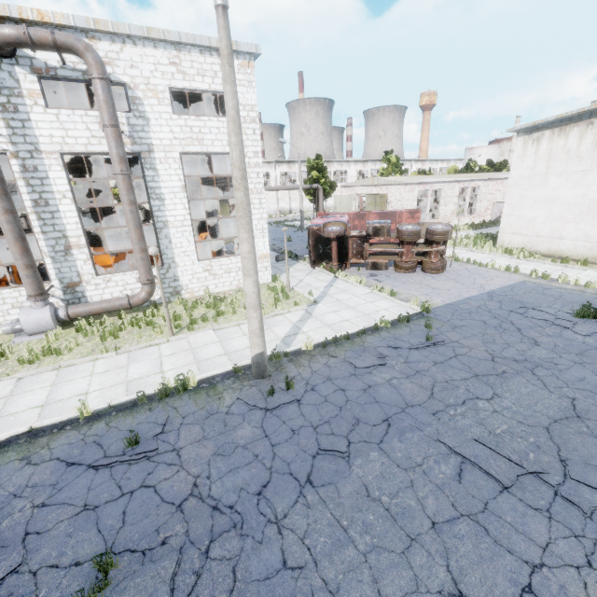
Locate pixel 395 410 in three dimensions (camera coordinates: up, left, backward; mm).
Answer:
(-2730, -2345, -7250)

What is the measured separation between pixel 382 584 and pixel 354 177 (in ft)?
226

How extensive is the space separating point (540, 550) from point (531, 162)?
2296cm

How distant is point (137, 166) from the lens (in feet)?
89.9

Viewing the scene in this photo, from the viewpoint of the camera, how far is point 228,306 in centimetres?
1365

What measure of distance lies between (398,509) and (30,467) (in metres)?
7.37

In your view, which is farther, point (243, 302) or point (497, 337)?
point (243, 302)

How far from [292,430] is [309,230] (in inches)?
556

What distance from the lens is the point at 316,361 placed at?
9.45 meters

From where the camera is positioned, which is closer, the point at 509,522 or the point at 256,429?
the point at 509,522

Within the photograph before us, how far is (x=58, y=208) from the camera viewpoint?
12.3 meters

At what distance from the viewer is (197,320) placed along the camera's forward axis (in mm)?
12906

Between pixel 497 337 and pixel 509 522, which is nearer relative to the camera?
pixel 509 522

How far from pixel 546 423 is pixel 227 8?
11.0 meters

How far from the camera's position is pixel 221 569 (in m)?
4.38

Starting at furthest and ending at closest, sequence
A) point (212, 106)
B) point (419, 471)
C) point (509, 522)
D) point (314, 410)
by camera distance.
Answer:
point (212, 106)
point (314, 410)
point (419, 471)
point (509, 522)

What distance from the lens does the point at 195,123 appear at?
1361 centimetres

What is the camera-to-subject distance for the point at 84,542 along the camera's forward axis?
15.8 feet

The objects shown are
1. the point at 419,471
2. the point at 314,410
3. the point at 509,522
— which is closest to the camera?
the point at 509,522

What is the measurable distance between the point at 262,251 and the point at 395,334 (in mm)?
9119

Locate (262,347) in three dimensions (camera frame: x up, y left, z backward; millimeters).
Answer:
(-1370, 1005, -8352)

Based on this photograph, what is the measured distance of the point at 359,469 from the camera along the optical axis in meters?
5.80

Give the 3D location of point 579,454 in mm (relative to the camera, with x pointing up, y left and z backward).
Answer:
(-3079, -5543, -5883)
